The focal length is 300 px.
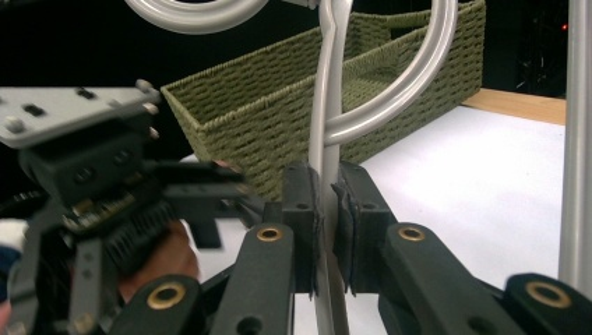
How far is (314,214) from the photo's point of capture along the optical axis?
7.5 cm

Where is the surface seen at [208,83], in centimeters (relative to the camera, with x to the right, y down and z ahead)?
(-14.0, -13.6, 49.1)

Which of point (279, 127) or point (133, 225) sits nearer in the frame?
point (133, 225)

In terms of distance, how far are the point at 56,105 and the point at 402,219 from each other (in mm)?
258

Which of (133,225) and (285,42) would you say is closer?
(133,225)

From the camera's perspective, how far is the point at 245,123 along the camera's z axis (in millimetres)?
281

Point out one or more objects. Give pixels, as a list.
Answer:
- hanger (330,102)

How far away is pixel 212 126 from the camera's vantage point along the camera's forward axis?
269 millimetres

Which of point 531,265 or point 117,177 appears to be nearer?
point 117,177

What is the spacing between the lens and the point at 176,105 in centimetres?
36.1

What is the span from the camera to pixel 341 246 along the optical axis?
8.4 centimetres

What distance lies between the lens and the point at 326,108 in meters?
0.091

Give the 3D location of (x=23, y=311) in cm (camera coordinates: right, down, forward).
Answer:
(-9.8, 5.2, 10.9)

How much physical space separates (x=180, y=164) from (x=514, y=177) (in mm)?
288

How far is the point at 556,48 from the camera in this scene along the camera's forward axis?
145.6cm

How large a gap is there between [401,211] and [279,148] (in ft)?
0.430

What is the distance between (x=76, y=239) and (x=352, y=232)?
0.136 metres

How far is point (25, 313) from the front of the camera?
4.27 inches
